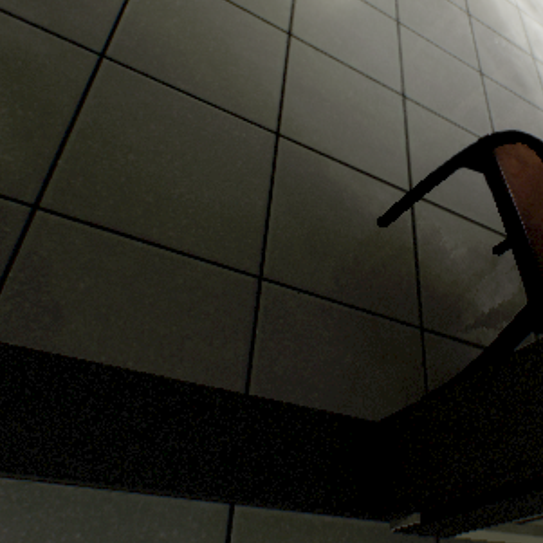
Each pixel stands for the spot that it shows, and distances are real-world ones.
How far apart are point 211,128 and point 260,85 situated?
0.94ft

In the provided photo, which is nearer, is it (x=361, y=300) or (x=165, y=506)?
(x=165, y=506)

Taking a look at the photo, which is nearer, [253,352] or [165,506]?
[165,506]

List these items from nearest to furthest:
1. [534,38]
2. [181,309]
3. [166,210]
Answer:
[181,309], [166,210], [534,38]

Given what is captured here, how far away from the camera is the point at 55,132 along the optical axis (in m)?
1.38

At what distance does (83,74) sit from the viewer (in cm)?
149

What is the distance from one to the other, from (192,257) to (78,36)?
0.66 meters

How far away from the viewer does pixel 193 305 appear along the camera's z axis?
4.38 feet

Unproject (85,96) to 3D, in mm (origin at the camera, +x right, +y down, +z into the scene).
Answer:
(-432, -429, 1463)

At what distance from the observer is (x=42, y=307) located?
1.20m

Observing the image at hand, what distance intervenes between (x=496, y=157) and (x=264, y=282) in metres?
0.66

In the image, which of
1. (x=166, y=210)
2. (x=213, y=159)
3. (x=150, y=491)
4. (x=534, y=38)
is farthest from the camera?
(x=534, y=38)

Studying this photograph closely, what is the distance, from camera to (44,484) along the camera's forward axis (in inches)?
42.1

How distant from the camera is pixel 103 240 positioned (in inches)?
51.6

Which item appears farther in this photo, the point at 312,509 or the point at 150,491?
the point at 312,509

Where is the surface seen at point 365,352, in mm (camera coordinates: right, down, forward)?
(249, 202, 1484)

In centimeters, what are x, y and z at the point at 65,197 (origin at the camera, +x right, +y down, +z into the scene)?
(-42, -17, 132)

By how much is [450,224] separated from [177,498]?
122cm

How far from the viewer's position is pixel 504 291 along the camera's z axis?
1.87 m

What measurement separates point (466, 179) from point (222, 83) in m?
0.97

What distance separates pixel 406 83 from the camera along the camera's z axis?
7.20 feet

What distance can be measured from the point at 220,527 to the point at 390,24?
6.72 ft

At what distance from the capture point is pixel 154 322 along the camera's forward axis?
1.28m
